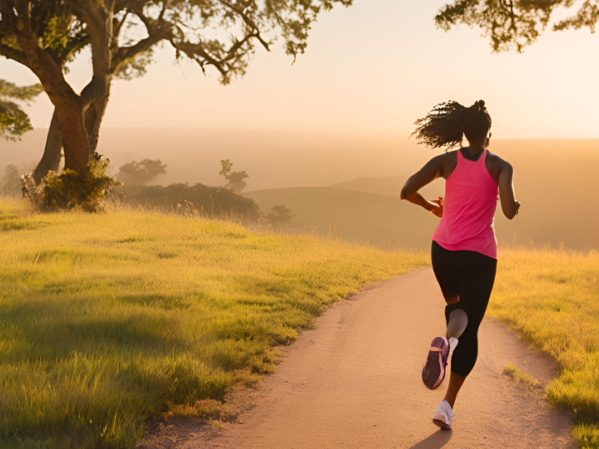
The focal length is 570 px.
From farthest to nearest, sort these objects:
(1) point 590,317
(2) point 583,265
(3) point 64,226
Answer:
(3) point 64,226
(2) point 583,265
(1) point 590,317

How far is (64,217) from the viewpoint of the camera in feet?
56.0

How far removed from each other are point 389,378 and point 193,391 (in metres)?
2.02

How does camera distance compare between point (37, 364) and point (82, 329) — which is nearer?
point (37, 364)

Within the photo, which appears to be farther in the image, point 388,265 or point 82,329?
point 388,265

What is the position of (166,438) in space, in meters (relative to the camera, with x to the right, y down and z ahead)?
(-0.95, 1.55, 4.19)

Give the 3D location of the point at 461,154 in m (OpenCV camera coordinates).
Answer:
(1.26, -0.54, 4.32)

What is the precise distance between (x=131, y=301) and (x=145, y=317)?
1096 mm

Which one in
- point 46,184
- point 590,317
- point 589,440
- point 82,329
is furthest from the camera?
point 46,184

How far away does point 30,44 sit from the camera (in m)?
18.0

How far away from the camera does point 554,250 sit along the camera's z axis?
17598 mm

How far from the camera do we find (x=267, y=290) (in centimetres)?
933

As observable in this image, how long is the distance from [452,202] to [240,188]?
6803cm

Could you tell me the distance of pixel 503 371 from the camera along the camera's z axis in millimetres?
6117

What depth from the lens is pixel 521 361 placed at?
656cm

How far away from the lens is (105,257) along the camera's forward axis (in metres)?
11.4

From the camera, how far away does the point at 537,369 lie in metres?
6.19

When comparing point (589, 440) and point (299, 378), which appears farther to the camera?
point (299, 378)

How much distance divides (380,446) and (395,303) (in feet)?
18.6

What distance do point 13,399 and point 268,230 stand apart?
13797 millimetres

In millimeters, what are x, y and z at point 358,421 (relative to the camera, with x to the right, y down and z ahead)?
(479, 1603, 4581)

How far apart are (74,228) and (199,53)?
403 inches

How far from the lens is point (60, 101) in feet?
61.3
